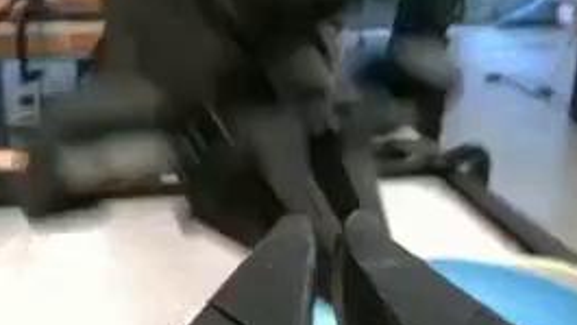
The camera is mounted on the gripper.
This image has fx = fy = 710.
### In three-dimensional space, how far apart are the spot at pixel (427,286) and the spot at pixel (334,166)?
0.168 meters

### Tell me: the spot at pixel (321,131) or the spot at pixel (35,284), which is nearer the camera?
The spot at pixel (321,131)

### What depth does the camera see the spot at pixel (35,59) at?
1.628 meters

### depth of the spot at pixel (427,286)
0.080 meters

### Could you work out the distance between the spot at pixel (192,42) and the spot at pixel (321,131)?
0.054 meters

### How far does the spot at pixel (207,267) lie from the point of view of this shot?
0.622 meters

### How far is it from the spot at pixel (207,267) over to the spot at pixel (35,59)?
1.179 meters

